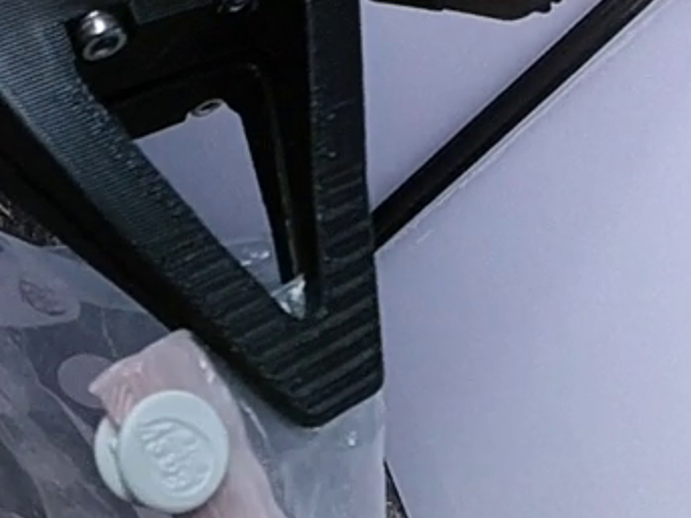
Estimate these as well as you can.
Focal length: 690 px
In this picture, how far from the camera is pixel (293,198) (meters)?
I'd estimate 0.107 meters.
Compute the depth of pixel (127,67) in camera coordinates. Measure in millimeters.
It's roughly 96 millimeters from the lens.
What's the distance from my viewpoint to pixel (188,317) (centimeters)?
Roughly 9.2 centimeters from the viewpoint.
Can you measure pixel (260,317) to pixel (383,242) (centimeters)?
My estimate is 77.5 centimeters.
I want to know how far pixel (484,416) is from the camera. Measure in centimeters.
Depth: 71.4 centimeters.
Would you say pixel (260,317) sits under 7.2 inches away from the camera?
yep
